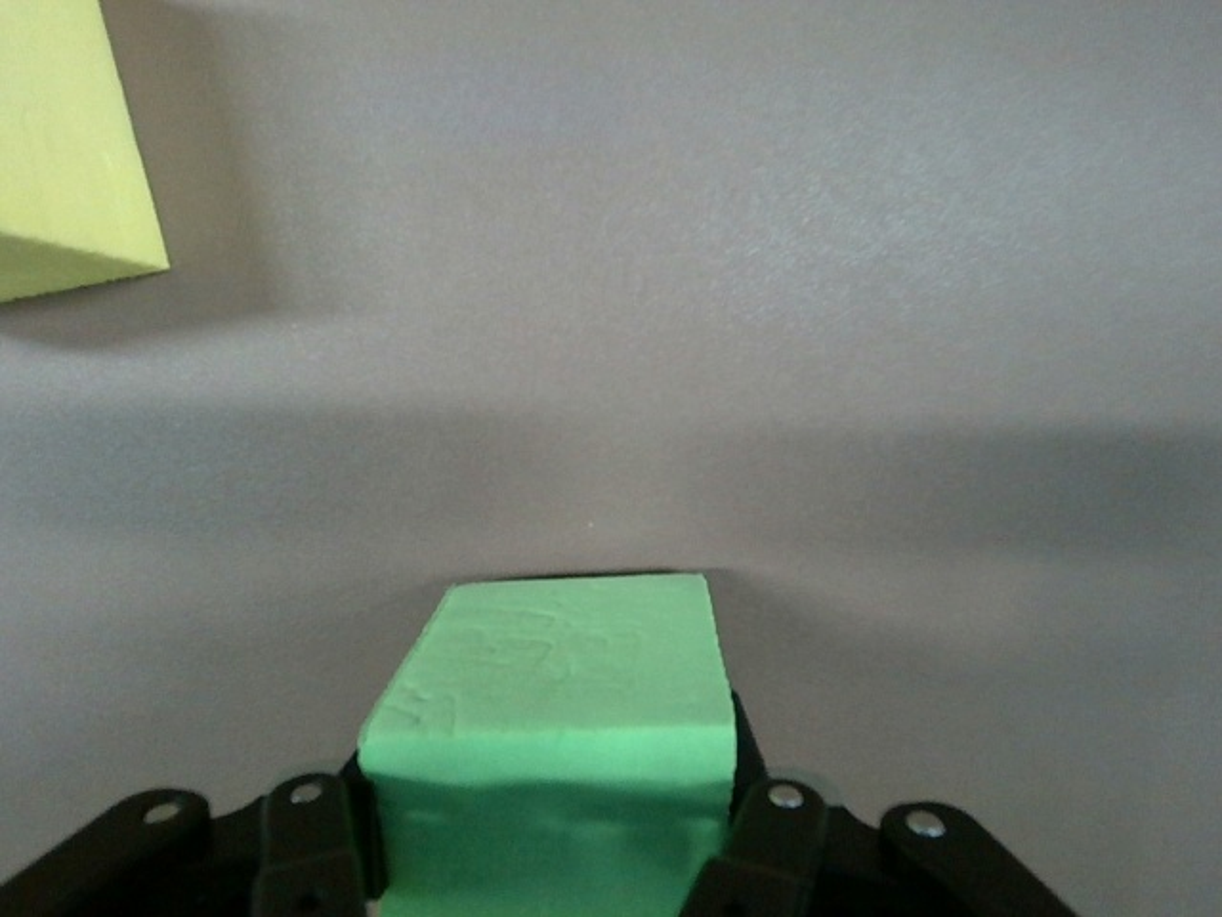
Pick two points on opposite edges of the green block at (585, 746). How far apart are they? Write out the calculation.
True size ≈ 5.8 cm
Endpoints: (359, 746), (734, 746)
Size in pixels = 734 - 359 = 375 px
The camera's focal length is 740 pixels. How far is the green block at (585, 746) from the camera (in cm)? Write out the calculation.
Depth = focal length × true size / size in pixels = 740 × 5.8 / 375 = 11.4 cm
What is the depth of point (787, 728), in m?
0.188
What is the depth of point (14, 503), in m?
0.174
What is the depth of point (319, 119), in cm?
16.2
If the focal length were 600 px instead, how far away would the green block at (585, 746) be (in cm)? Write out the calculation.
Depth = focal length × true size / size in pixels = 600 × 5.8 / 375 = 9.3 cm
